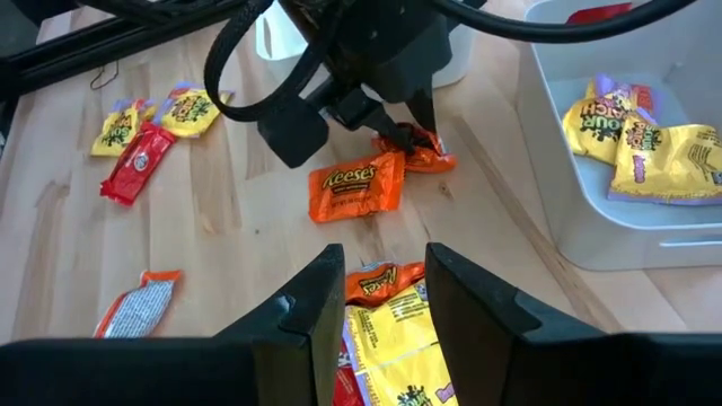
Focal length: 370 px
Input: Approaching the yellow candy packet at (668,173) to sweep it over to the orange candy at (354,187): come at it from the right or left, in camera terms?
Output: right
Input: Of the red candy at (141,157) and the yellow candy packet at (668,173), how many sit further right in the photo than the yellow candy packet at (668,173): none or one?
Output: none
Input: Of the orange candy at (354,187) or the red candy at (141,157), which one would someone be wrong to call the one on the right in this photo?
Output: the red candy
